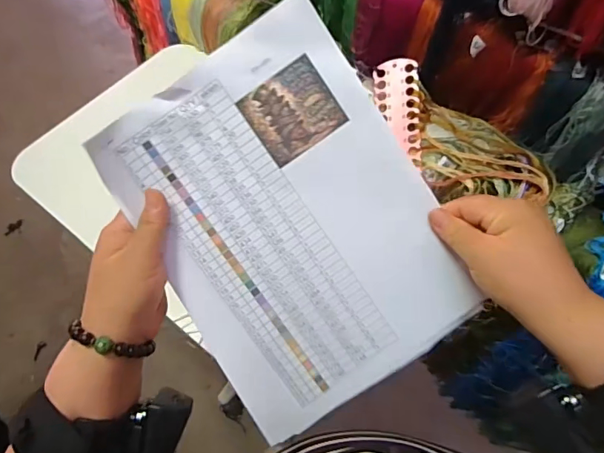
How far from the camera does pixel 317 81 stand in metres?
0.361

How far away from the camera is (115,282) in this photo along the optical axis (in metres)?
0.335

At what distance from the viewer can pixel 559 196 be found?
1.756 feet

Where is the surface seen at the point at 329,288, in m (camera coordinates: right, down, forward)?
(0.023, 0.052, 0.389)

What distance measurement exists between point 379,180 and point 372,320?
0.119m

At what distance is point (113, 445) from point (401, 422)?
0.830 metres

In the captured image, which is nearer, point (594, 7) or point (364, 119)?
point (364, 119)

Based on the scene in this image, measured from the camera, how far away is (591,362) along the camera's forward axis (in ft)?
1.001

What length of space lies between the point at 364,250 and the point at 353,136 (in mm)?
95

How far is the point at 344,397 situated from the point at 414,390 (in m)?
0.701

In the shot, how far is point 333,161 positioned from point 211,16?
49.4 centimetres

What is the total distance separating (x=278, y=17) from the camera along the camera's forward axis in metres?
0.347

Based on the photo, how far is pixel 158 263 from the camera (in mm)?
349

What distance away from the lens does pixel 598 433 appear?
314 mm

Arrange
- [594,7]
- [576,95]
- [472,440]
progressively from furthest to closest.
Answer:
1. [472,440]
2. [576,95]
3. [594,7]

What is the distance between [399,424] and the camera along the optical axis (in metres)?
1.032

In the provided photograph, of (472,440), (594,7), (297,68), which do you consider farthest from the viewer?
(472,440)

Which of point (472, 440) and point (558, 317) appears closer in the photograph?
point (558, 317)

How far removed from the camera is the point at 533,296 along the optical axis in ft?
1.073

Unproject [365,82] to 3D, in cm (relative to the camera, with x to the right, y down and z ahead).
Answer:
(8.7, -19.8, 62.8)

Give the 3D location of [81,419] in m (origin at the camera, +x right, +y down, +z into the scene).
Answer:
(-0.159, 0.139, 0.327)

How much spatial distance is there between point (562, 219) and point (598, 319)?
0.765 ft
